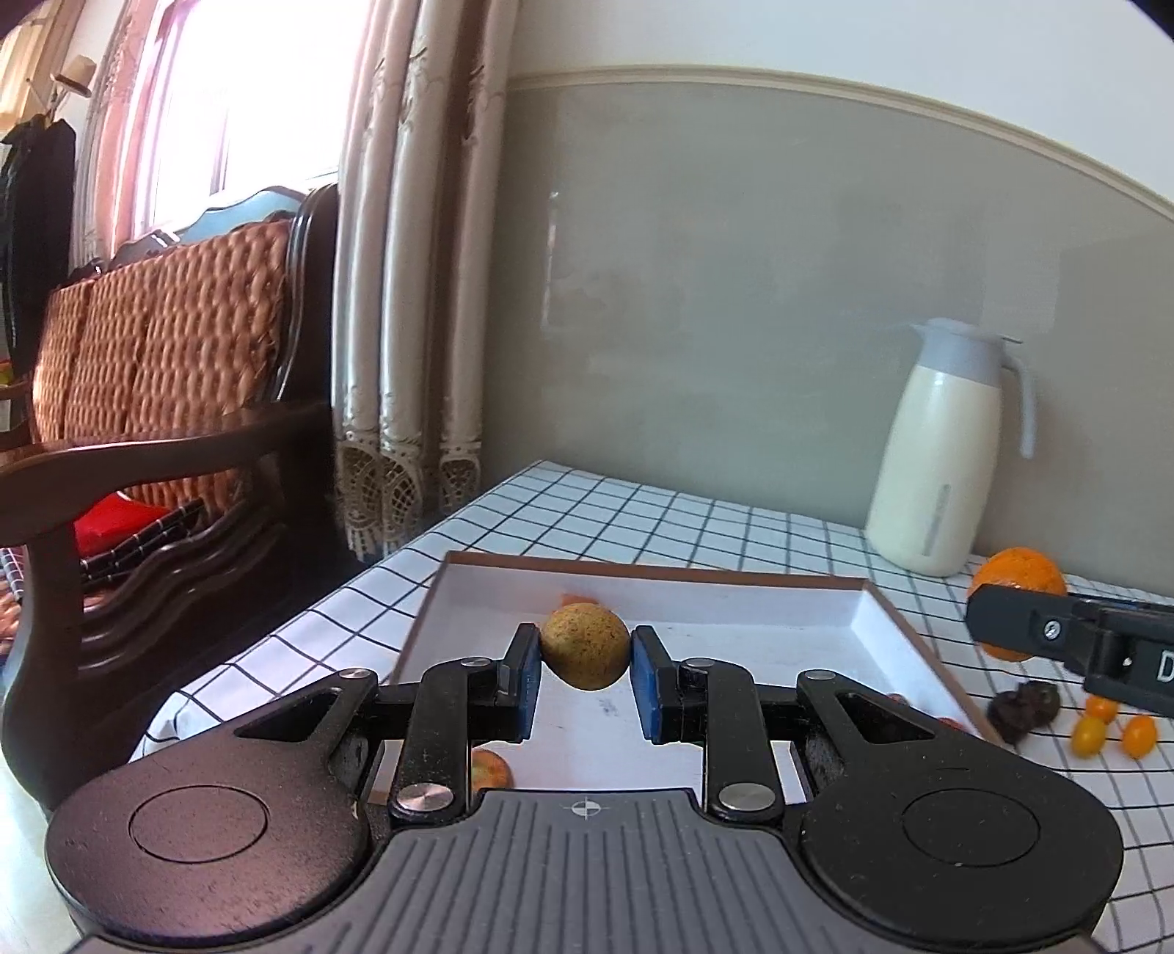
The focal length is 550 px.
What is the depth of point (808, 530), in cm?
59.3
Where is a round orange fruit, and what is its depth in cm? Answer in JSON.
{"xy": [1021, 568], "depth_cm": 13.9}
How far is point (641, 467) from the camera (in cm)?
70.3
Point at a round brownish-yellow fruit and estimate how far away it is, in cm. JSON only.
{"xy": [585, 641], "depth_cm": 13.7}
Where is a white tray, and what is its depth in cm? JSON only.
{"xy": [780, 627], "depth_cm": 39.7}
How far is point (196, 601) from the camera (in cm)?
55.4
